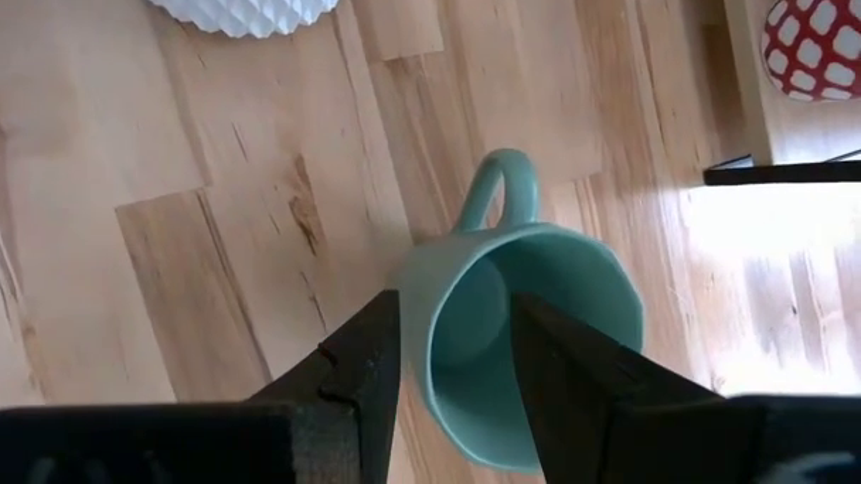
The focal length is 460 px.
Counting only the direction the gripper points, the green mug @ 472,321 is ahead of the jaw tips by 12.0 cm.
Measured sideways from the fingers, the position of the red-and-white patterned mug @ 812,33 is 18.5 cm to the right.
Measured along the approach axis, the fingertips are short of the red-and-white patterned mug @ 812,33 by 15.0 cm.
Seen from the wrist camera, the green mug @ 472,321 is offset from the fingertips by 1.9 cm to the right.
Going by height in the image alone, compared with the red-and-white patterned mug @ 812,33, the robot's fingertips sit lower.
